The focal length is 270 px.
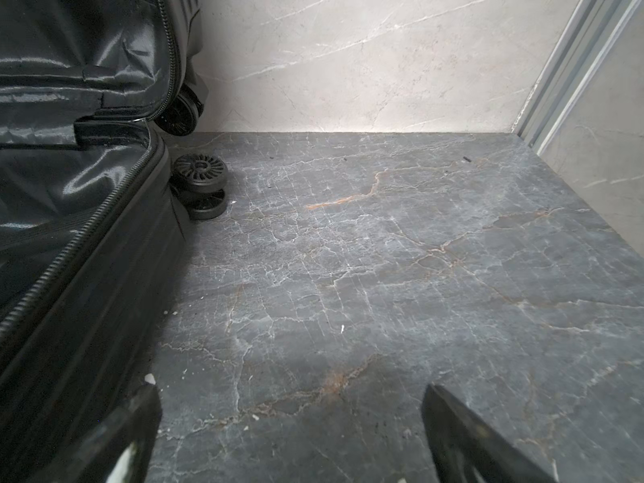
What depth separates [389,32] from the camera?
358mm

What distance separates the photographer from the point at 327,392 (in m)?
0.172

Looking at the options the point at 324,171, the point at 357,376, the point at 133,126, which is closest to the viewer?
the point at 357,376

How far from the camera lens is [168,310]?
0.201 meters

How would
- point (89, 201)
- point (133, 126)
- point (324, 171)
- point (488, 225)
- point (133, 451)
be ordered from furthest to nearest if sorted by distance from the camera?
point (324, 171), point (488, 225), point (89, 201), point (133, 126), point (133, 451)

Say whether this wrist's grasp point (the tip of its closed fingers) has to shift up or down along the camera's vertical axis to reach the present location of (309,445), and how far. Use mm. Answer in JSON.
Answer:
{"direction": "down", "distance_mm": 57}

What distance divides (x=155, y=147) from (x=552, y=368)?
11.87 inches

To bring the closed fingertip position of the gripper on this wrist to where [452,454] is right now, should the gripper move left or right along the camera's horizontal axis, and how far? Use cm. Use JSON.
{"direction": "right", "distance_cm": 4.6}

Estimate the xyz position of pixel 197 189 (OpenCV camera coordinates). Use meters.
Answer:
(-0.117, -0.045, 0.244)

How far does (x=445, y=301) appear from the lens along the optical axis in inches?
8.71

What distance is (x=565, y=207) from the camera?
1.006 ft

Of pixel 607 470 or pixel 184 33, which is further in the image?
pixel 184 33

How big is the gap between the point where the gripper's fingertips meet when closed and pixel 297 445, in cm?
8.1

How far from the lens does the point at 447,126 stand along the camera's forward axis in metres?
0.434

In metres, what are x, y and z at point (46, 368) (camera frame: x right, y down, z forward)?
(-0.116, 0.050, 0.103)

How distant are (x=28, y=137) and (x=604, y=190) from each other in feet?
1.897

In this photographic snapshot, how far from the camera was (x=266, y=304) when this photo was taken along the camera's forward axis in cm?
20.9

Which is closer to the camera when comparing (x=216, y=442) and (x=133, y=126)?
(x=216, y=442)

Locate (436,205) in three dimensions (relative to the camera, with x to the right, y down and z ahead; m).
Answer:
(0.120, -0.036, 0.300)

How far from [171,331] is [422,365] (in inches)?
7.00

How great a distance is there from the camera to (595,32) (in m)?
0.343

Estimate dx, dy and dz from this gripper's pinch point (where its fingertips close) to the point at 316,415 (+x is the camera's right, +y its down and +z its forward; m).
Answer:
(0.005, 0.047, 0.068)

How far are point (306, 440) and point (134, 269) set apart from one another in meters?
0.141

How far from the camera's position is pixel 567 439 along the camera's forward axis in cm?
16.5

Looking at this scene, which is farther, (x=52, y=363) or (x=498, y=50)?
(x=498, y=50)

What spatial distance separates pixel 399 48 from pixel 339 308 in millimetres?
339

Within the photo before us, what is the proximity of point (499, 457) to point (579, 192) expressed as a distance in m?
0.422
